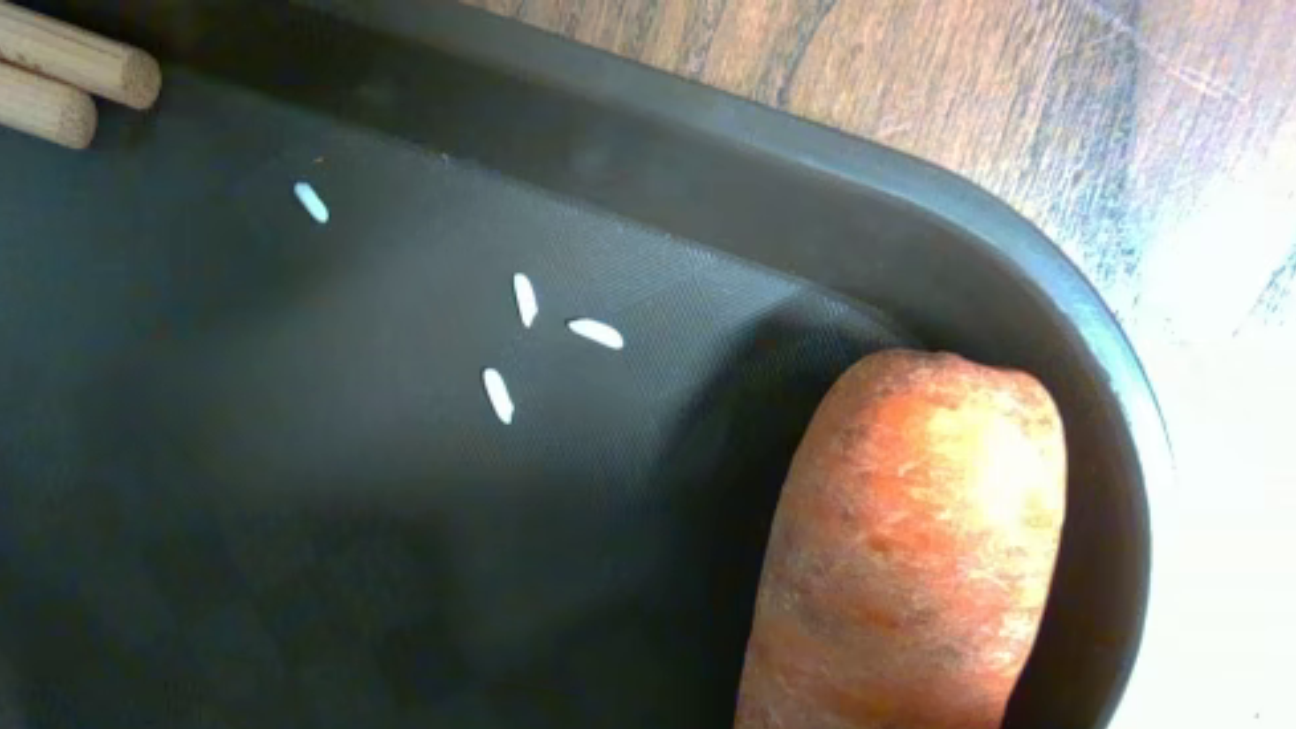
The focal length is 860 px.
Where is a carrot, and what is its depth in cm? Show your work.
Pixel: (918, 518)
Edge pixels: (750, 637), (1008, 697)
Apparent span = sqrt((1008 - 750)**2 + (697 - 637)**2) = 265 px
Physical span ~ 2.6 cm
Distance from the camera = focal length * physical span / apparent span = 860 * 2.6 / 265 = 8.4 cm
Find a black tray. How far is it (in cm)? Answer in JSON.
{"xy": [117, 422], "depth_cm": 12.0}
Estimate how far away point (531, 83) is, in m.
0.094
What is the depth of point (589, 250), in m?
0.107
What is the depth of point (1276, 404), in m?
0.101
